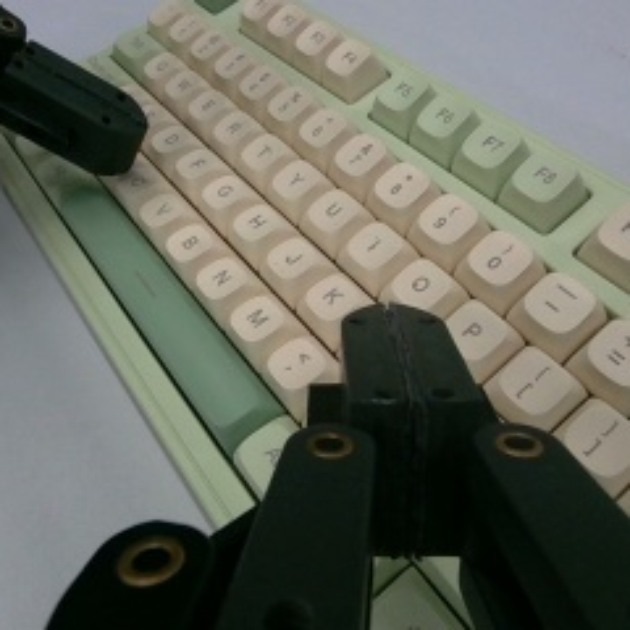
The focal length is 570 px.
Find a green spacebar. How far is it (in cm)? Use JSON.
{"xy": [234, 405], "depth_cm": 14.4}
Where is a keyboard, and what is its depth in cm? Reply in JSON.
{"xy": [332, 190], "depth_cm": 17.8}
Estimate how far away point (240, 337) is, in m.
0.153
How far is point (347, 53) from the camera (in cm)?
20.0
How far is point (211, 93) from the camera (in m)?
0.213
